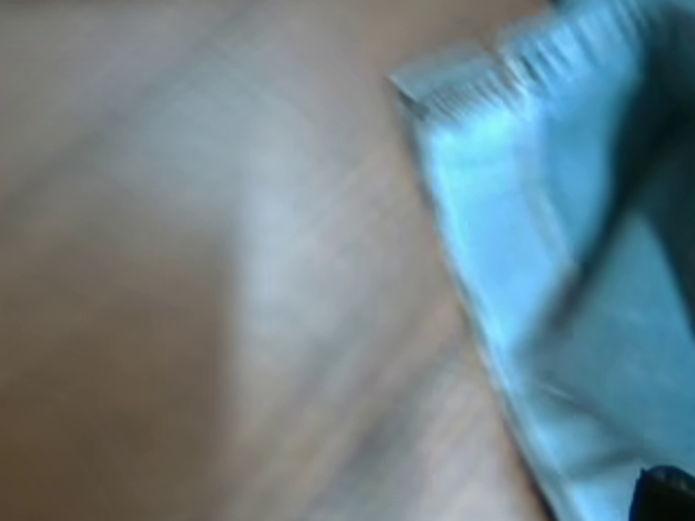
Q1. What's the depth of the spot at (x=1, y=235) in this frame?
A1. That's 0.190 m.

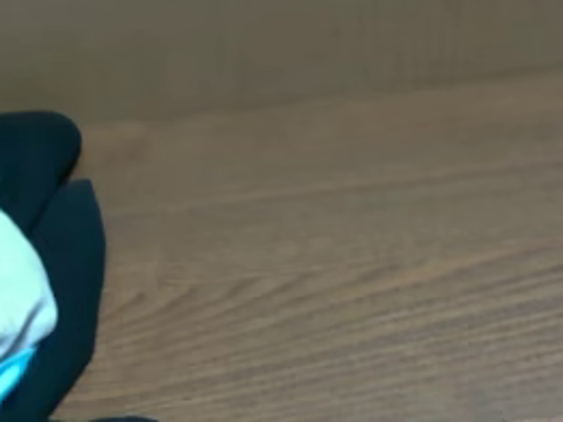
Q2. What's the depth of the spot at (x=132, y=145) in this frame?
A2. That's 0.564 m.

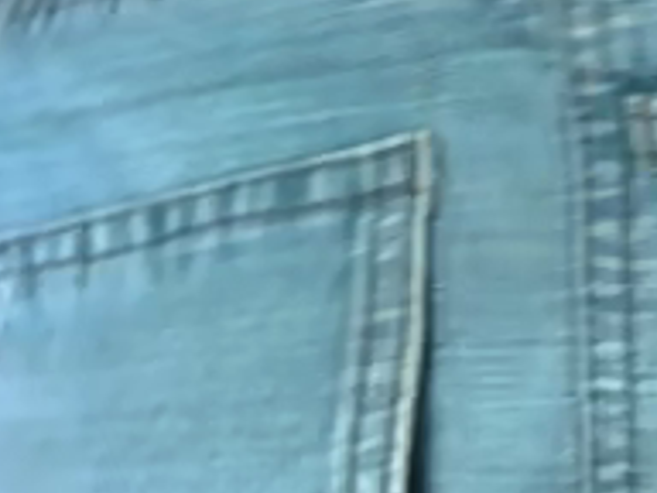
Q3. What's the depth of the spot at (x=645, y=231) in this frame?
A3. That's 0.173 m.

